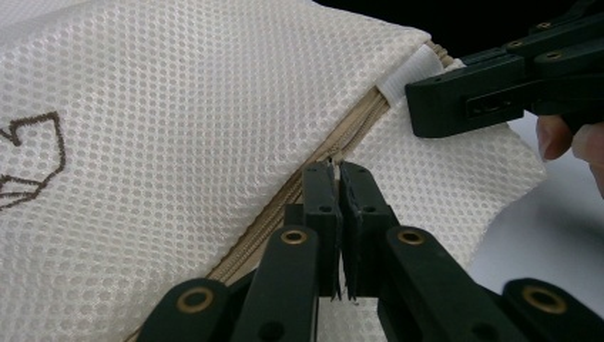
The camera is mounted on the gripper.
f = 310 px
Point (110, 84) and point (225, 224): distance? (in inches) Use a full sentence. The Euclidean distance from point (110, 84) to point (225, 224) measures 3.4 inches.
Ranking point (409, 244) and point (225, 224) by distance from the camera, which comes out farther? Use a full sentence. Of point (409, 244) and point (225, 224), the more remote from the camera is point (225, 224).
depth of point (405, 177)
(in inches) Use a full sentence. The estimated depth of point (405, 177) from the camera is 5.4 inches.
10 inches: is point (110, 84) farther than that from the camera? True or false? false
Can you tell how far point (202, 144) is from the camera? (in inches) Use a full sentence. In camera coordinates, point (202, 144) has a depth of 5.5 inches.
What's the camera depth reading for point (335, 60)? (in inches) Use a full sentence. Point (335, 60) sits 5.6 inches from the camera.
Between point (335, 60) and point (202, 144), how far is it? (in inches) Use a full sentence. Between point (202, 144) and point (335, 60), the distance is 2.8 inches.
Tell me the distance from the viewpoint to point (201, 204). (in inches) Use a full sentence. The depth at point (201, 204) is 4.8 inches.
